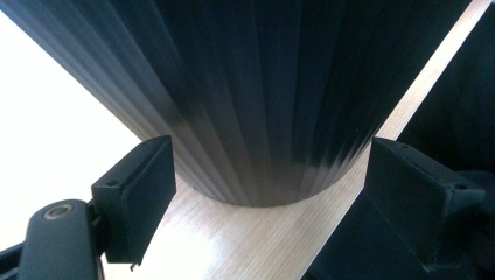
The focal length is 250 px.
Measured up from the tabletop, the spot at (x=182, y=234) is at 0.000 meters.
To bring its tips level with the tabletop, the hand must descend 0.092 meters.
